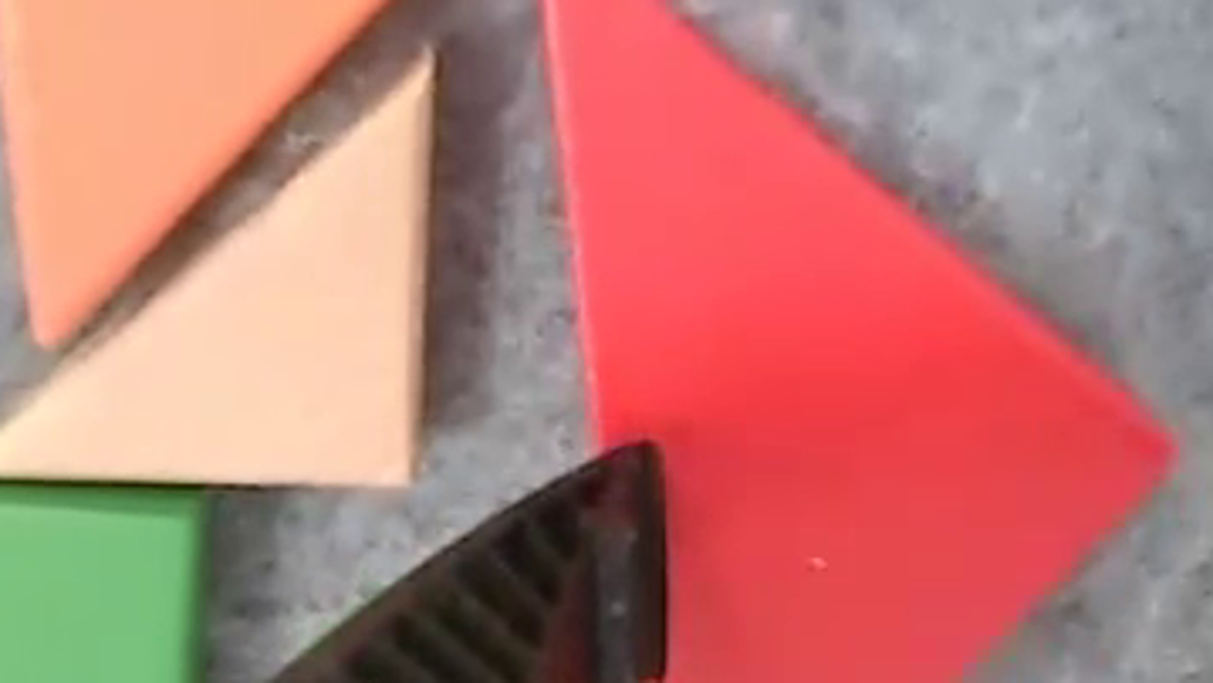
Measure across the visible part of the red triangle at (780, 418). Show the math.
True size ≈ 4.3 cm
Edges: (595, 439), (1116, 381)
Apparent size = √((1116 - 595)² + (439 - 381)²) = 524 px
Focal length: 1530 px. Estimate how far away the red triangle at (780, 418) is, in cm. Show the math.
Depth = focal length · true size / apparent size = 1530 · 4.3 / 524 = 12.6 cm
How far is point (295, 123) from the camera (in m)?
0.118
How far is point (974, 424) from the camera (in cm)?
12.6
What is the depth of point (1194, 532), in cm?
14.3
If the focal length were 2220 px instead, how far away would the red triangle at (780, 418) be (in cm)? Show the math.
Depth = focal length · true size / apparent size = 2220 · 4.3 / 524 = 18.2 cm
